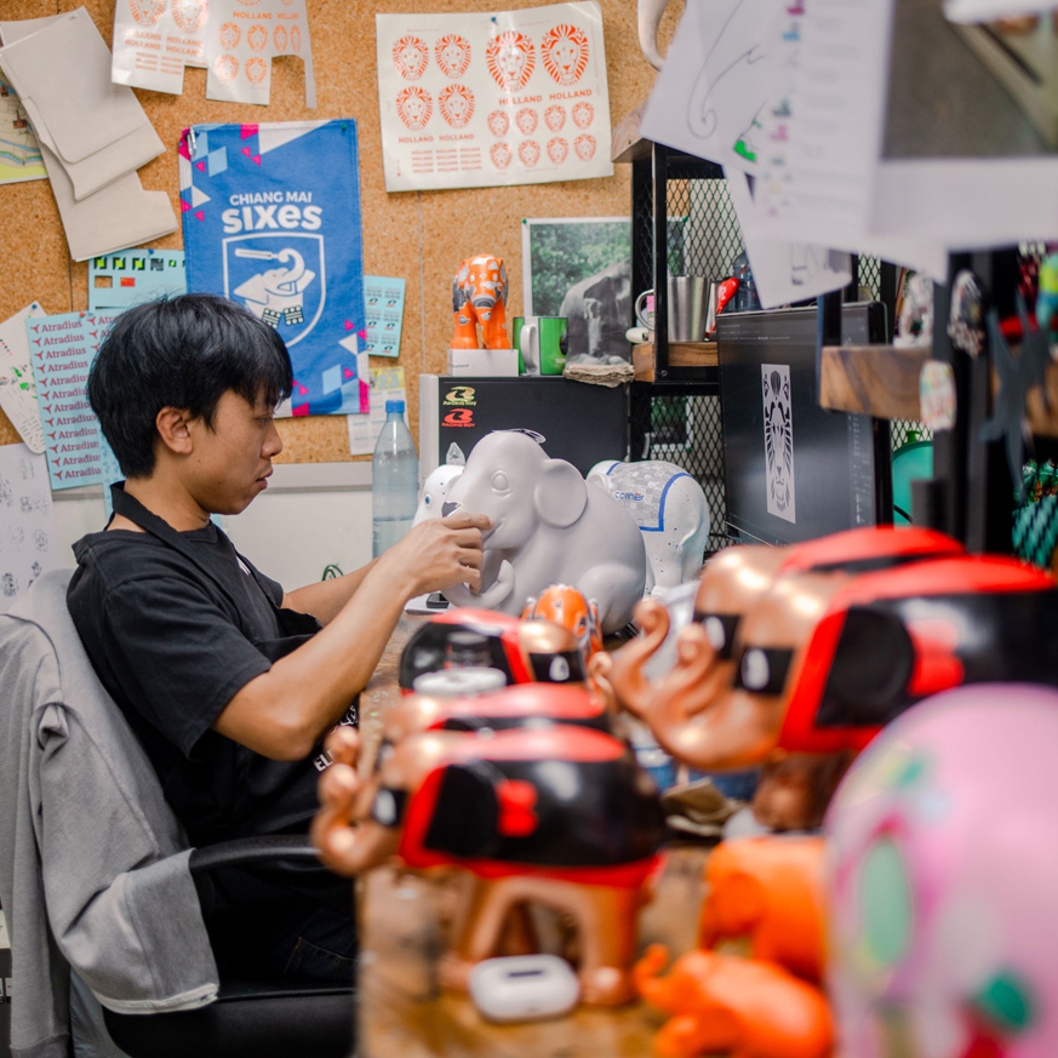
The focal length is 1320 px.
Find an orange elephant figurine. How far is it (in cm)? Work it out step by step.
Location: (770, 899)
Edges: (728, 841), (821, 977)
Apparent size = sqrt((821 - 728)^2 + (977 - 841)^2) = 165 px
True size: about 7.8 cm
Depth = focal length * true size / apparent size = 1320 * 7.8 / 165 = 62.4 cm
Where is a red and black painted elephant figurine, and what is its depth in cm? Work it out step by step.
Location: (508, 834)
Edges: (325, 776), (652, 876)
Apparent size = sqrt((652 - 325)^2 + (876 - 776)^2) = 342 px
True size: about 17.6 cm
Depth = focal length * true size / apparent size = 1320 * 17.6 / 342 = 67.9 cm
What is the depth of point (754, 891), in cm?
62.9
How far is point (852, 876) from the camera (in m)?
0.54
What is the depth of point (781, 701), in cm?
66.5
